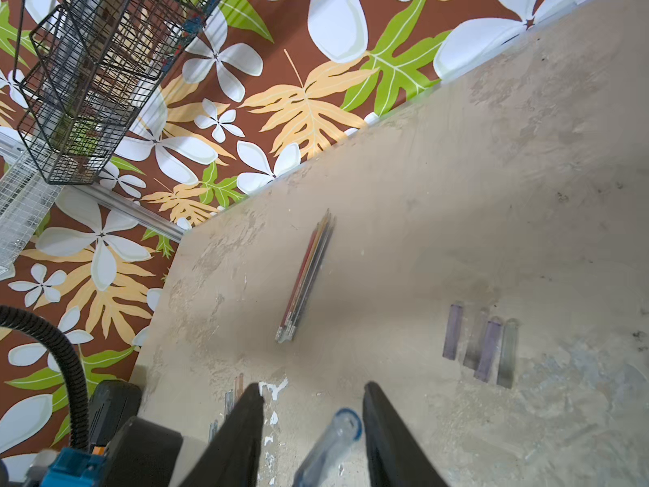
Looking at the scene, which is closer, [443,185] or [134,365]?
[443,185]

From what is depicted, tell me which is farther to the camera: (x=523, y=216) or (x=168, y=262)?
(x=168, y=262)

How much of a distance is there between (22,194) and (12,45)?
0.257 meters

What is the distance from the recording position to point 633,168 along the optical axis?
23.6 cm

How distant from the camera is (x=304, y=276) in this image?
0.419 metres

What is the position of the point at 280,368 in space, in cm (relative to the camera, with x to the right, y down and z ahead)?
(-6.3, 16.4, 38.0)

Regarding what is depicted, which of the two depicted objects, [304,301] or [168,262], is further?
[168,262]

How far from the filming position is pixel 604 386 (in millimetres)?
196

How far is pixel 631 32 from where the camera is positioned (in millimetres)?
281

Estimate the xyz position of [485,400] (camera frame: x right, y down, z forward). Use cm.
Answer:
(13.1, 12.0, 23.1)

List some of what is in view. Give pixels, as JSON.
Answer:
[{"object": "clear cap", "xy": [338, 436]}]

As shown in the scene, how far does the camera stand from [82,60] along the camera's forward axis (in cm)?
42.3

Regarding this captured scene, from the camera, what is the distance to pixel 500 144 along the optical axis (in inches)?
12.46

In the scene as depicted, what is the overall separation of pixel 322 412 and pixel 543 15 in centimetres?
54.3

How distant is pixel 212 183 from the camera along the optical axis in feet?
2.321

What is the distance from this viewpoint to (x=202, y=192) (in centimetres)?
74.2

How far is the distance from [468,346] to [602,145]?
0.673 ft

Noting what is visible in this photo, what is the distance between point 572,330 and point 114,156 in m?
0.877
